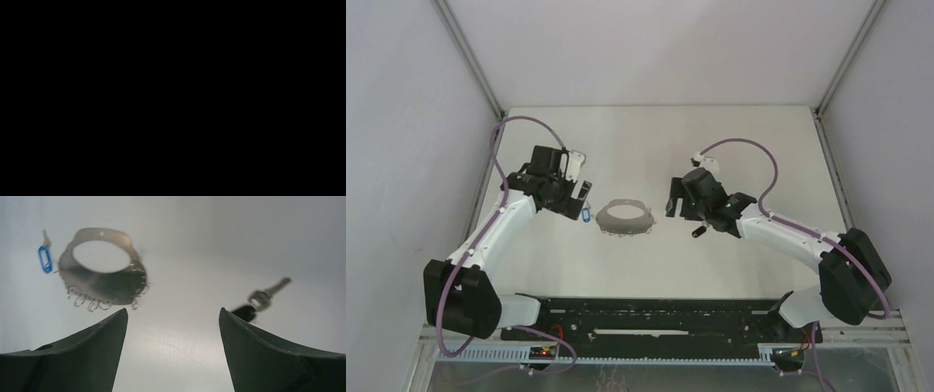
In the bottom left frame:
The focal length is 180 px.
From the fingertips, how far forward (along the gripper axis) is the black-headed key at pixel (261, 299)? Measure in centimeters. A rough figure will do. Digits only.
5

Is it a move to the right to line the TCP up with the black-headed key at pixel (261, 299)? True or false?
True

